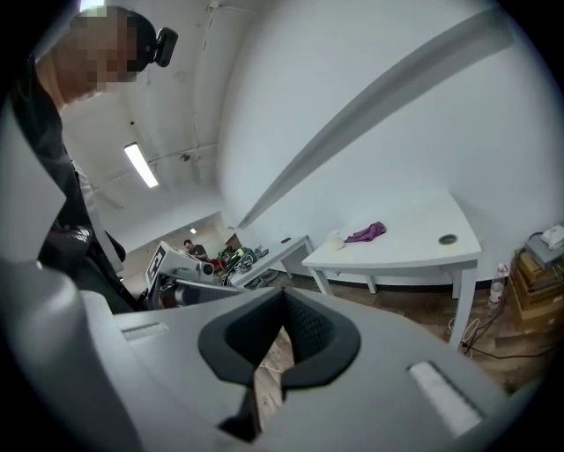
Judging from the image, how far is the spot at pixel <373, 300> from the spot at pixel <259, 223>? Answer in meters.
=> The segment joining the spot at pixel <373, 300> and the spot at pixel <259, 223> has a length of 2.133 meters.
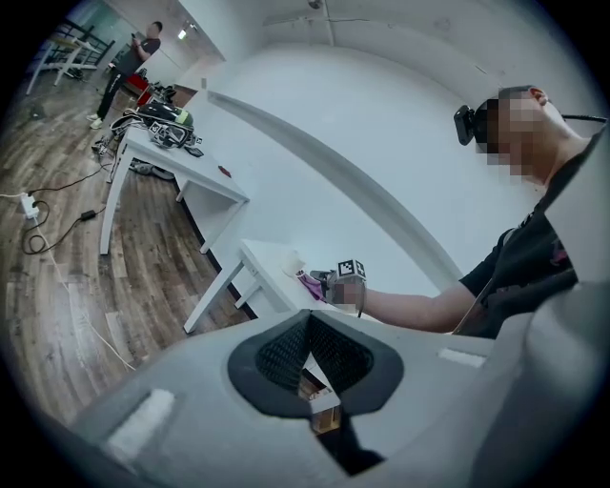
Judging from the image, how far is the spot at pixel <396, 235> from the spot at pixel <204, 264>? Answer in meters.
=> The segment joining the spot at pixel <396, 235> and the spot at pixel <204, 264> has a length of 1.610 meters.
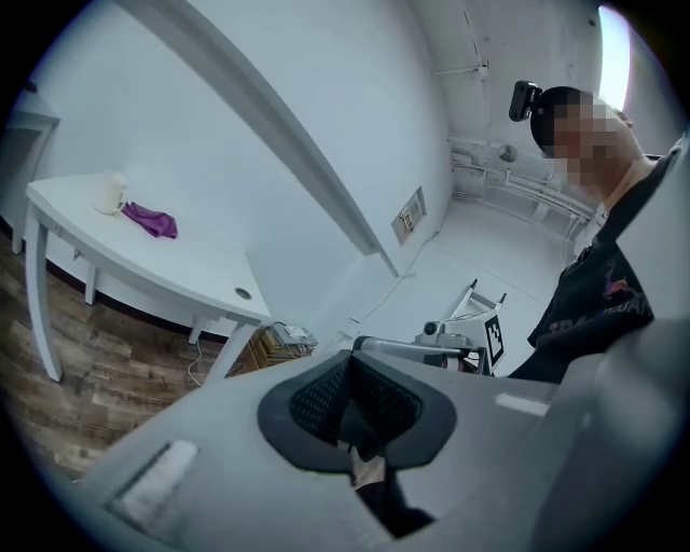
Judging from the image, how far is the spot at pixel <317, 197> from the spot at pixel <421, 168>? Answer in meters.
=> The segment joining the spot at pixel <317, 197> and the spot at pixel <421, 168> has a length of 1.053 meters.
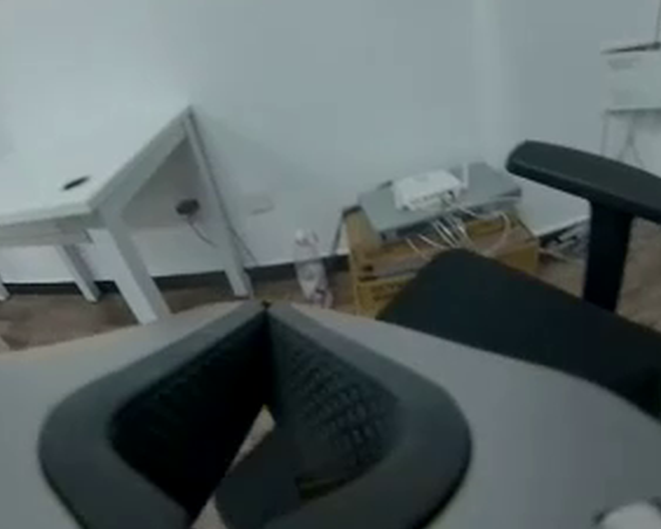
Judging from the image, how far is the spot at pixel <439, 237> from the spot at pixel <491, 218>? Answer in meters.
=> The segment joining the spot at pixel <439, 237> and the spot at pixel <491, 218> has a length of 0.152 meters.
